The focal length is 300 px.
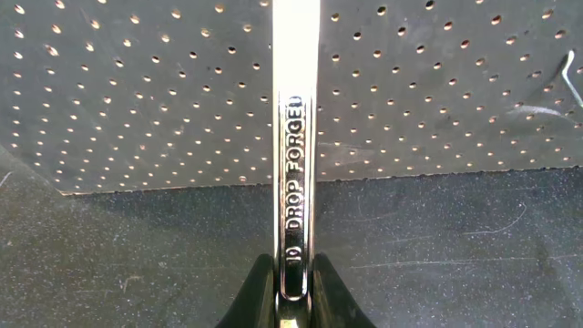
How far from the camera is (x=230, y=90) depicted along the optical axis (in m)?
0.211

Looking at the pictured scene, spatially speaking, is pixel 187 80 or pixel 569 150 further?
pixel 569 150

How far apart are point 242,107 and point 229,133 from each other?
0.031 metres

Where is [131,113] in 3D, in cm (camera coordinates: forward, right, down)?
(23.1, -12.1, -4.1)

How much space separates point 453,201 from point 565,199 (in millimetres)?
88

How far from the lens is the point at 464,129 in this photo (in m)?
0.230

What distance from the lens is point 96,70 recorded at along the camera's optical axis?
20.3 centimetres

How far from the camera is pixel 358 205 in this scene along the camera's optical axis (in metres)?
0.271

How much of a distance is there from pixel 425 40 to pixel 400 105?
0.049 metres

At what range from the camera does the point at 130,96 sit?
21.8 centimetres

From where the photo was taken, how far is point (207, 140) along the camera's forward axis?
251 mm

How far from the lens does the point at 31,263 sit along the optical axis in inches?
11.34

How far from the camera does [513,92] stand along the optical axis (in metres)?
0.202

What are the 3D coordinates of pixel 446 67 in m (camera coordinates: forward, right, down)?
(0.190, 0.105, -0.063)

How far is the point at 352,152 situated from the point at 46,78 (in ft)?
0.787

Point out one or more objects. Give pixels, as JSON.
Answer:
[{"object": "wrench", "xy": [295, 164]}]

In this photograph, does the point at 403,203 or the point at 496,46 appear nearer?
the point at 496,46

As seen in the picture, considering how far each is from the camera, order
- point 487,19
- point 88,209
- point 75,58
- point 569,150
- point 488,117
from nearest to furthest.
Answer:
point 487,19 → point 75,58 → point 488,117 → point 569,150 → point 88,209
